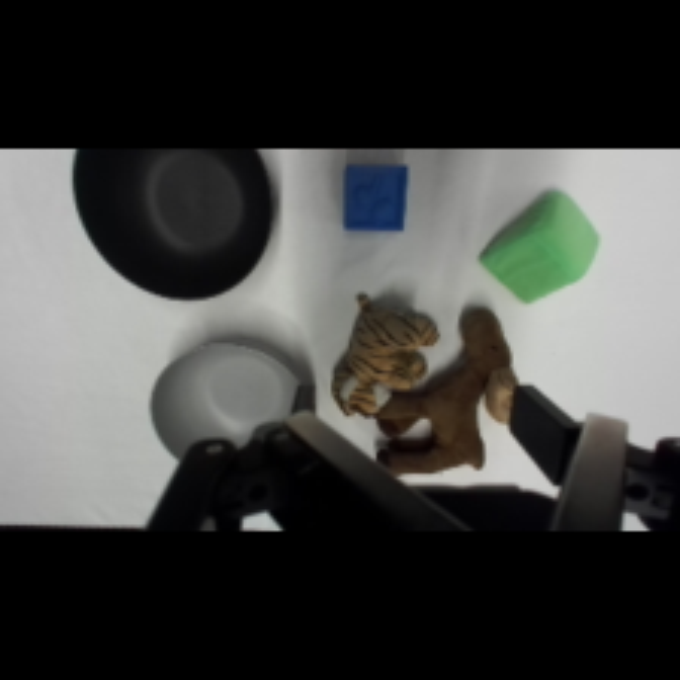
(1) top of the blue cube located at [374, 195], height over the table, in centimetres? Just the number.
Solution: 5.4
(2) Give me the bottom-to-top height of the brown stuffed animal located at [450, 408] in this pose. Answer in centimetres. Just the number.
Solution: 6.4
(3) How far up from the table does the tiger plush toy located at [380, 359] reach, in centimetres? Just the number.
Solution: 4.9
